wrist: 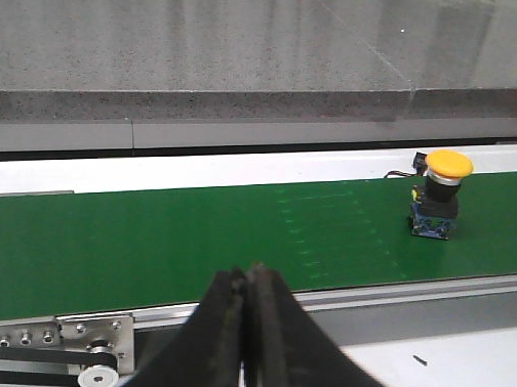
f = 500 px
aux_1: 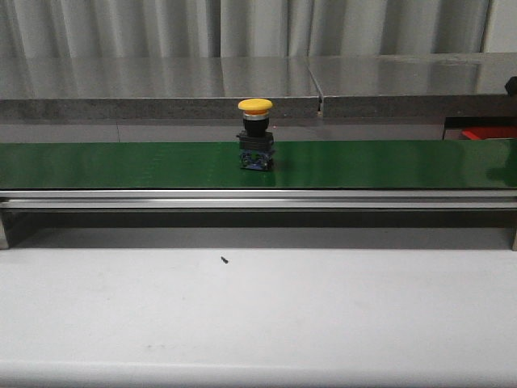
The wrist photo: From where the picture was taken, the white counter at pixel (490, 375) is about forty-four centimetres away.
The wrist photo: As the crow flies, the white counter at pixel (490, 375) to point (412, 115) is thirty-eight centimetres.
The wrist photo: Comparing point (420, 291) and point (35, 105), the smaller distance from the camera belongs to point (420, 291).
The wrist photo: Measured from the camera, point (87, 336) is thirty-seven centimetres away.
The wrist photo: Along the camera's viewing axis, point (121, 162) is sixty-five centimetres out.
